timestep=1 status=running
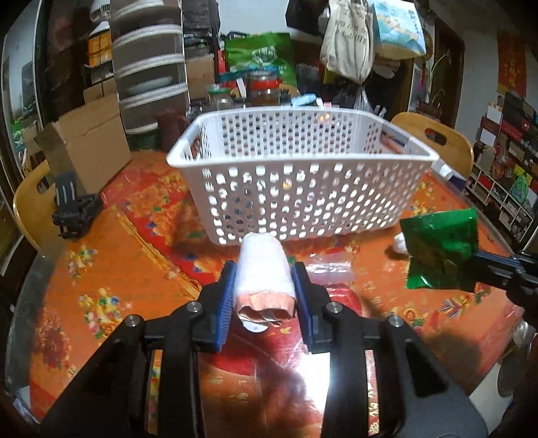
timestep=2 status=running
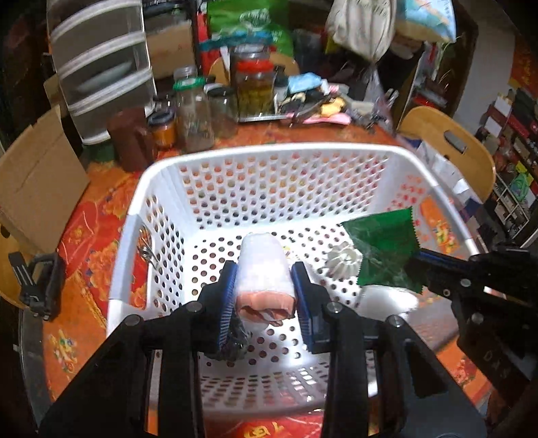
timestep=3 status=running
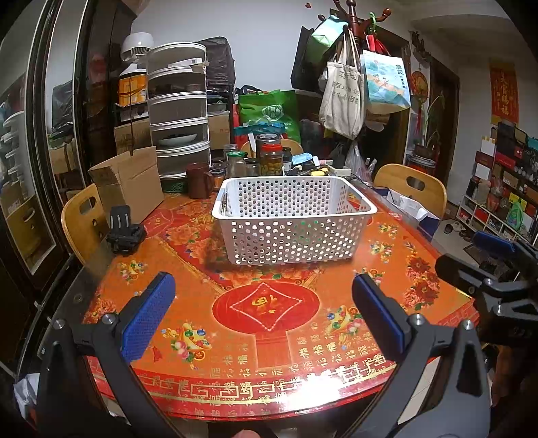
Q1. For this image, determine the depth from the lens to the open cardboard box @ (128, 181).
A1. Approximately 474 mm.

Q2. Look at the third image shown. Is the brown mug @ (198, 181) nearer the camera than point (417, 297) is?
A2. No.

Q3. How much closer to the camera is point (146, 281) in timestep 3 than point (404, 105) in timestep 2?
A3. 1207 mm.

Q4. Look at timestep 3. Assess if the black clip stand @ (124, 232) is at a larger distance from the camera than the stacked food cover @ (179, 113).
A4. No.

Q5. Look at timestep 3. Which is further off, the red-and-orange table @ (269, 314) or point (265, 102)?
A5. Point (265, 102).

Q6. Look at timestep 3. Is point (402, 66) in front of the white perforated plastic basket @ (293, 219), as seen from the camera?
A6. No.

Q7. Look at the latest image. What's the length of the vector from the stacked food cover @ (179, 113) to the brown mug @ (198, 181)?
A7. Approximately 260 mm.

